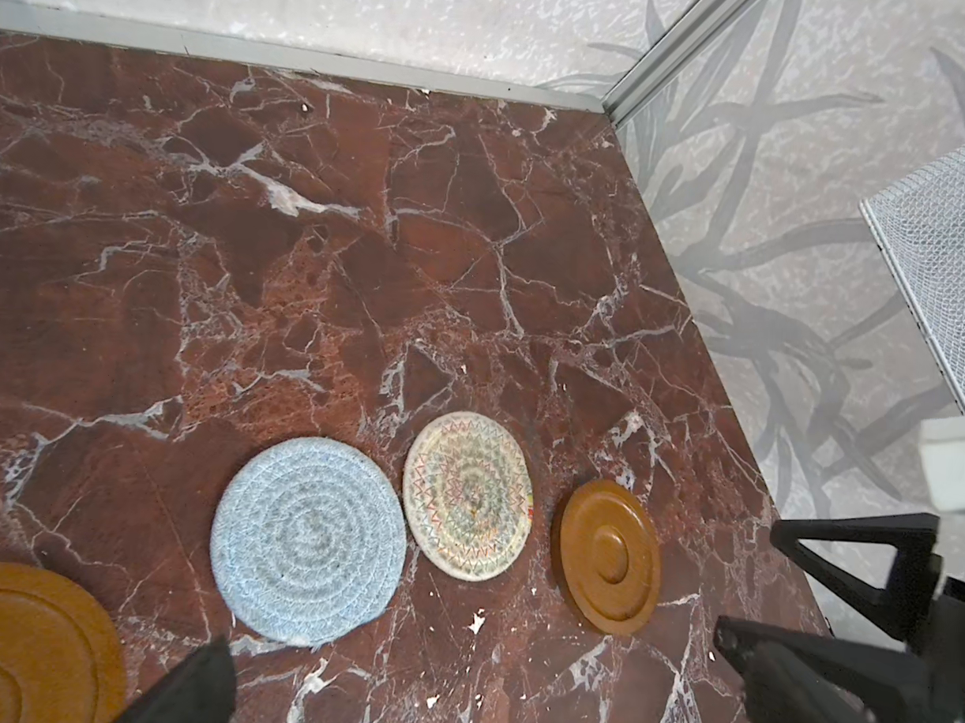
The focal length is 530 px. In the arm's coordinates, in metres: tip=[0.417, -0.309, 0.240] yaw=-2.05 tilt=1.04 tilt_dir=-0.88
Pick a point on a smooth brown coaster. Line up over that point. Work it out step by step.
Smooth brown coaster: pixel (610, 546)
Spot straight below the gripper: (227, 665)
Offset right in the image ≈ 0.269 m
Offset up in the image ≈ 0.073 m
Image right, in the arm's axes = (cos(yaw), sin(yaw)) = (cos(-2.05), sin(-2.05)) = (-0.461, -0.887)
Image up, in the arm's axes = (-sin(yaw), cos(yaw)) = (0.887, -0.461)
Move = offset right × image right + offset up × image up = 0.269 × (-0.461, -0.887) + 0.073 × (0.887, -0.461) = (-0.059, -0.272) m
Goal = tip + move = (0.417, -0.309) + (-0.059, -0.272) = (0.358, -0.581) m
Distance to move = √((-0.059)² + (-0.272)²) = 0.278 m
Lined up before moving (within 0.02 m)? 0.278 ≥ 0.02, so no
